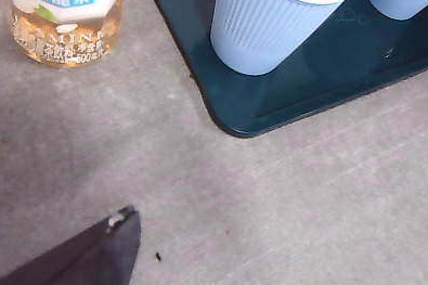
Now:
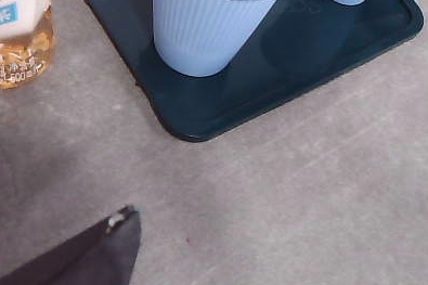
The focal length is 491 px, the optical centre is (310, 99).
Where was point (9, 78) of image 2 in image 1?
[75, 58]
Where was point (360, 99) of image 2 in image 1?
[401, 112]
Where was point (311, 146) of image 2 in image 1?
[350, 154]
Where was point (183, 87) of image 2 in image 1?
[235, 83]
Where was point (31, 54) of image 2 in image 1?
[100, 38]
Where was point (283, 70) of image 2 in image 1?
[329, 77]
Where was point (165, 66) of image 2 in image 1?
[219, 62]
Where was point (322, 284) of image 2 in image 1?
out of view
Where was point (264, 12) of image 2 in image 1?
[324, 18]
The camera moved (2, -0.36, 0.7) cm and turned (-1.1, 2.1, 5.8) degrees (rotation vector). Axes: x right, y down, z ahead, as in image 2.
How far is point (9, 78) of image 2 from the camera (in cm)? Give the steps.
Match in image 1: (75, 58)
Lens distortion: small
Corrected for the turn = (75, 58) rotated by (1.1, -2.1, -5.8) degrees = (49, 73)
Parallax in x = 49 − 9 = 40 px
Pixels from centre = 49 − 310 = -261 px
Depth = (focal length × move right − pixels from centre × move ahead) / parallax = (491 × 2 − (-261) × 0.7) / 40 = (982 − (-182.7)) / 40 = 1164.7 / 40 = 29.1 cm
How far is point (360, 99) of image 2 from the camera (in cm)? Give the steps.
Match in image 1: (401, 112)
Lens distortion: small
Corrected for the turn = (401, 112) rotated by (1.1, -2.1, -5.8) degrees = (383, 94)
Parallax in x = 383 − 360 = 23 px
Pixels from centre = 383 − 310 = 73 px
Depth = (focal length × move right − pixels from centre × move ahead) / parallax = (491 × 2 − 73 × 0.7) / 23 = (982 − 51.1) / 23 = 930.9 / 23 = 40.5 cm
